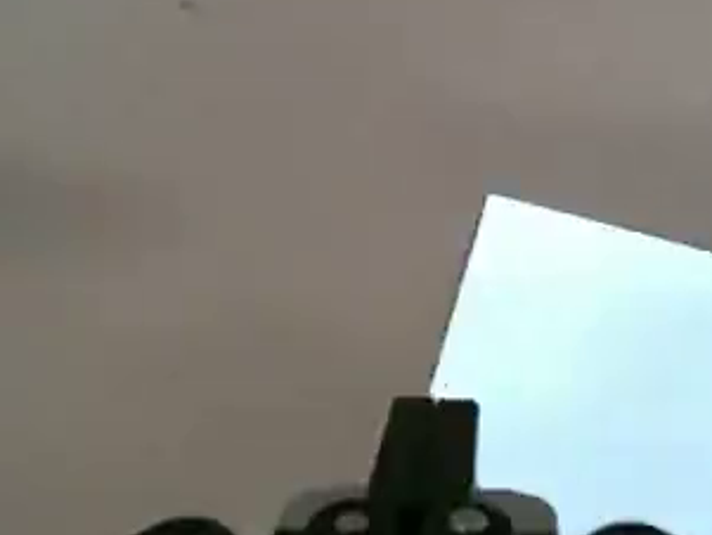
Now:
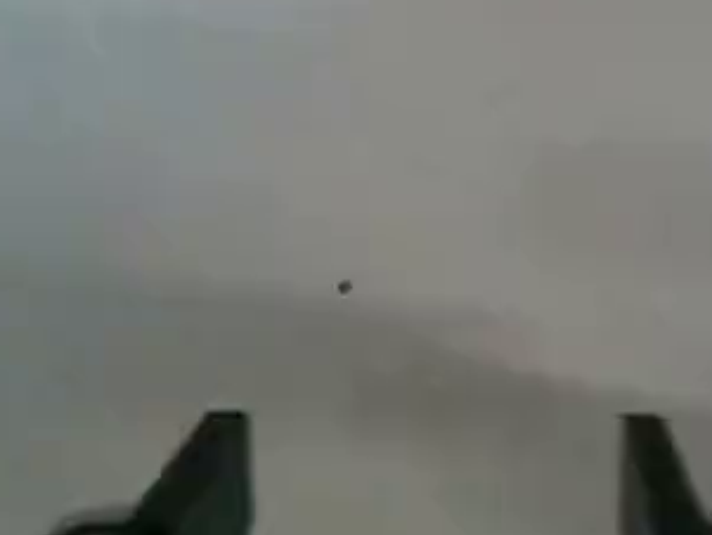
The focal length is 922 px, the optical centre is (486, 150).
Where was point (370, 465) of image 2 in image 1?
[183, 133]
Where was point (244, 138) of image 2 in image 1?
out of view
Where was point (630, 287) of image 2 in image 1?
[369, 15]
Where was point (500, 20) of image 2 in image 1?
out of view
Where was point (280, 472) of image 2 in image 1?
[116, 137]
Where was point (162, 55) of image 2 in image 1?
out of view
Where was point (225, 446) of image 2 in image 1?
on the gripper
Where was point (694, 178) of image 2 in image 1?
out of view
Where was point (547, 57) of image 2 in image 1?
out of view
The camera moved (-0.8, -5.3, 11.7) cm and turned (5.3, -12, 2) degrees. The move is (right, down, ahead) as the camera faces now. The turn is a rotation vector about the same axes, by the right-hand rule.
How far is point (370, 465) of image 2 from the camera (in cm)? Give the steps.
Same point in image 1: (183, 133)
Lens distortion: small
Corrected for the turn = (183, 133) rotated by (-5.3, 12, -2) degrees = (387, 224)
Parallax in y = 224 − 465 = -241 px
Pixels from centre = 224 − 150 = 74 px
Depth = (focal length × move down − pixels from centre × move ahead) / parallax = (922 × (-5.3) − 74 × 11.7) / (-241) = (-4886.6 − 865.8) / (-241) = -5752.4 / (-241) = 23.9 cm
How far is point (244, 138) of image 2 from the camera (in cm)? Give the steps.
Same point in image 1: out of view, so can't triangulate
Estimated depth ≈ 23.9 cm
